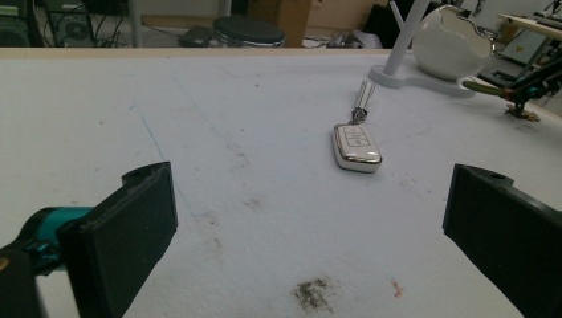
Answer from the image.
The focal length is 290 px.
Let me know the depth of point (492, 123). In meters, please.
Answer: Approximately 0.438 meters.
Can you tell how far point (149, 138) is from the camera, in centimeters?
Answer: Approximately 24.0 centimeters.
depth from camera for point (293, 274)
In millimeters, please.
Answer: Approximately 171 millimeters.
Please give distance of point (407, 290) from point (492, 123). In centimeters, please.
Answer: Approximately 38.2 centimeters.
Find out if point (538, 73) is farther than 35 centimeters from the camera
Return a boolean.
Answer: True
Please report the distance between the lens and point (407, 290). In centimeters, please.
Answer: Approximately 17.9 centimeters.
